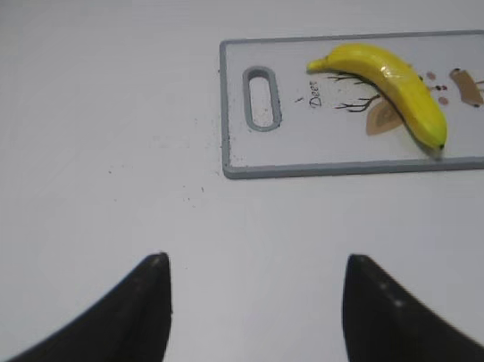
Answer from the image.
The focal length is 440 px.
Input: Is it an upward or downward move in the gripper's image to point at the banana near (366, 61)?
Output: In the gripper's camera frame, the direction toward the banana is up.
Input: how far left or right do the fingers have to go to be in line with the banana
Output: The horizontal offset in the image from the tool tip to the banana is 5.1 inches to the right.
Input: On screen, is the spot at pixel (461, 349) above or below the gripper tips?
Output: In the image, the spot at pixel (461, 349) is below the gripper tips.
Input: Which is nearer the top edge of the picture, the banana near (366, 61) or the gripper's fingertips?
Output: The banana near (366, 61) is closer to the top edge than the gripper's fingertips.
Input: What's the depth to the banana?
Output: Seen from the camera, the banana lies at a depth of 20.0 inches.
